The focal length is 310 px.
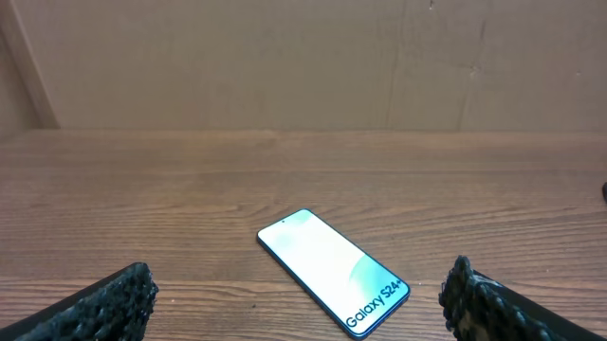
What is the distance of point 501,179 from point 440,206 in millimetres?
131

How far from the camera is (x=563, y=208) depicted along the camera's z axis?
394 millimetres

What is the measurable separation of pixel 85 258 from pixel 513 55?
2.331ft

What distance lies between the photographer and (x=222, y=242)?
0.343 metres

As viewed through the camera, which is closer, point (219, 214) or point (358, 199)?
point (219, 214)

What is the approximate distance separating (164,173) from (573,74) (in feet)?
2.432

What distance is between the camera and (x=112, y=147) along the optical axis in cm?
55.2

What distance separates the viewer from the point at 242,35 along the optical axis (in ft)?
1.731

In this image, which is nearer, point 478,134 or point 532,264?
point 532,264

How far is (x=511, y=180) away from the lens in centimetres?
45.2

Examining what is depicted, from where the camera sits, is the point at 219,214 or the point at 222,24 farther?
the point at 222,24

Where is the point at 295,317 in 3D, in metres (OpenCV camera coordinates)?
(-0.008, 0.126, 0.263)

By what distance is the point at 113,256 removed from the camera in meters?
0.323

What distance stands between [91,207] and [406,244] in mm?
395

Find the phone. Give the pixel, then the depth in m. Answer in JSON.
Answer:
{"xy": [333, 270], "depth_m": 0.298}

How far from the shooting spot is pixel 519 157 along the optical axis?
0.513 metres

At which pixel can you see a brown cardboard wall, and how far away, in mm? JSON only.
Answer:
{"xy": [303, 62], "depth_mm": 549}

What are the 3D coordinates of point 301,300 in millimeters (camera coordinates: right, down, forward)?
(-3, 117, 278)

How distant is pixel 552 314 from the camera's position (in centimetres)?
6.5
